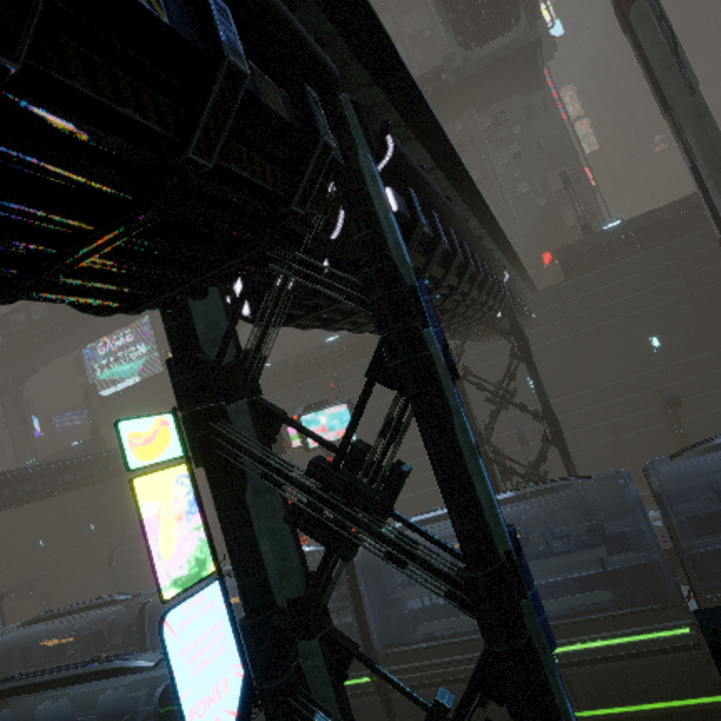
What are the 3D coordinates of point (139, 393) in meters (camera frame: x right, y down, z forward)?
(-22.59, 3.18, 54.99)

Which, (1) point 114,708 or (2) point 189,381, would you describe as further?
(1) point 114,708

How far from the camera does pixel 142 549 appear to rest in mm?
41252

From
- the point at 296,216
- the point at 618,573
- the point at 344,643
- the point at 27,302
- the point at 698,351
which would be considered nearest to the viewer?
the point at 296,216

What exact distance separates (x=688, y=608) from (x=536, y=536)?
14.5ft

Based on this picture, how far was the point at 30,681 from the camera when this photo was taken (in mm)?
12420

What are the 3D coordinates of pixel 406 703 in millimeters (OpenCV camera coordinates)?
(1271, 9375, 15113)

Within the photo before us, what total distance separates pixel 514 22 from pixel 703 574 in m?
27.7

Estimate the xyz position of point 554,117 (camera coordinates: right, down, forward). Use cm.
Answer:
(1498, -1877, 4017)

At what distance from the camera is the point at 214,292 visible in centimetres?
703

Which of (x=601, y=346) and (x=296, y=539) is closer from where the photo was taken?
(x=296, y=539)

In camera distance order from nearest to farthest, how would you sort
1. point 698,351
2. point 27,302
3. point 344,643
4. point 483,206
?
1. point 344,643
2. point 483,206
3. point 698,351
4. point 27,302

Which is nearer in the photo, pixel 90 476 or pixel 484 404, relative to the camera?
pixel 484 404

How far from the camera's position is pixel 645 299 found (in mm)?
28243

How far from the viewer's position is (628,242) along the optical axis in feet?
95.5

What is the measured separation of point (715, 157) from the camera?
1589cm

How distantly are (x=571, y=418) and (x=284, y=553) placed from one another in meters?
26.4

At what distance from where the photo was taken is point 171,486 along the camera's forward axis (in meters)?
5.55

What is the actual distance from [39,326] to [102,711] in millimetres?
41325

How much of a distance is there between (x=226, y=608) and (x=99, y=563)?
4392 cm

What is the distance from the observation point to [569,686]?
13.6m

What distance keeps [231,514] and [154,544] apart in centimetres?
102

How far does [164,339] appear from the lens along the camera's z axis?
5537 centimetres
